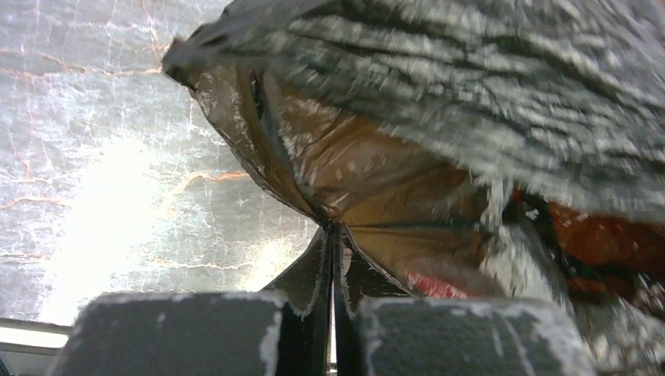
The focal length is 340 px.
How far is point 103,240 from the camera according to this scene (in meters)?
0.270

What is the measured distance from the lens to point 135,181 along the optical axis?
27.8cm

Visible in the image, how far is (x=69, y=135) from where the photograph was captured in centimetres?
25.8

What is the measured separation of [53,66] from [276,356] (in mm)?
315

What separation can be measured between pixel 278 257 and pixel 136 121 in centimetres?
17.0

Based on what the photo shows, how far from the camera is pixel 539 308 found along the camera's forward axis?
0.106 ft

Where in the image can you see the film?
(368, 167)

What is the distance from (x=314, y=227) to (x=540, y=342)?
320 mm

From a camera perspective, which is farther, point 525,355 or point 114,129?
point 114,129

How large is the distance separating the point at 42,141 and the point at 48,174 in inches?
0.97

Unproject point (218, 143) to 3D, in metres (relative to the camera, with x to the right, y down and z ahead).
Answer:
(-0.102, -0.039, 0.305)

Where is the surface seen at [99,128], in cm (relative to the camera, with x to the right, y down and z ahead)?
(-18.2, -4.7, 26.6)

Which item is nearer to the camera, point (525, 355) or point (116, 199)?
point (525, 355)

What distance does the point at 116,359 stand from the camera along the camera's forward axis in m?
0.030

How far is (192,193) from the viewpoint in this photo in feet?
0.974

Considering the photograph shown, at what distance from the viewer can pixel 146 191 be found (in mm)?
281

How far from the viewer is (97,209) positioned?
26.7cm

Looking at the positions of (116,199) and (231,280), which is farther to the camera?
(231,280)
